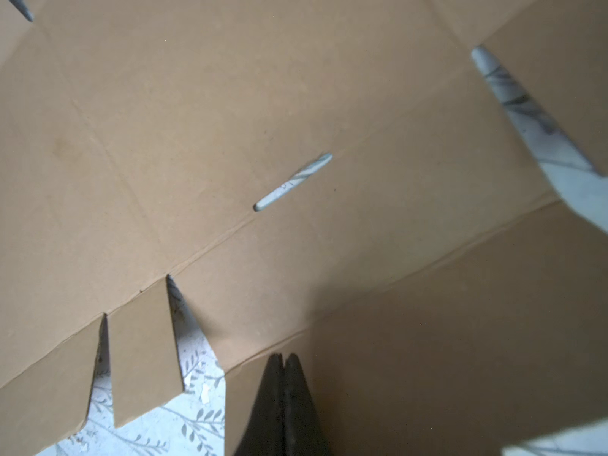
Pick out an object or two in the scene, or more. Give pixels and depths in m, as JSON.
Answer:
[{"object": "paper box", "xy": [209, 158], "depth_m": 0.116}]

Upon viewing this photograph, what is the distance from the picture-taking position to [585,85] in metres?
0.086

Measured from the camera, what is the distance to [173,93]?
11.6 cm

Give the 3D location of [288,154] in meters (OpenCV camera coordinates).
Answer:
(-0.007, -0.030, 0.109)

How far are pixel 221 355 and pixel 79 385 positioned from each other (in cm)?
7.9

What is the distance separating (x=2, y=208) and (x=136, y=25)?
13.8cm

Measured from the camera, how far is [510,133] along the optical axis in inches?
3.70

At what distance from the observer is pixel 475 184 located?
0.098 metres

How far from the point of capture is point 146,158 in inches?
4.81

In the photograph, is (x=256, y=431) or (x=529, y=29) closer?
(x=256, y=431)

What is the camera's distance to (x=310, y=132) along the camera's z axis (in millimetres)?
106

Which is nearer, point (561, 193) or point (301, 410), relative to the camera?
point (301, 410)

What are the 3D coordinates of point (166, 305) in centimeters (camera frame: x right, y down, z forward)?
(-6.9, 3.6, 12.3)

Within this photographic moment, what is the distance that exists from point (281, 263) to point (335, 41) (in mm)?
88

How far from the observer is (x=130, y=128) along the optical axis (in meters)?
0.122

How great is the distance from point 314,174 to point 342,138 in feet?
0.057

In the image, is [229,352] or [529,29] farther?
[229,352]

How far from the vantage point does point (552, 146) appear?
0.303 ft
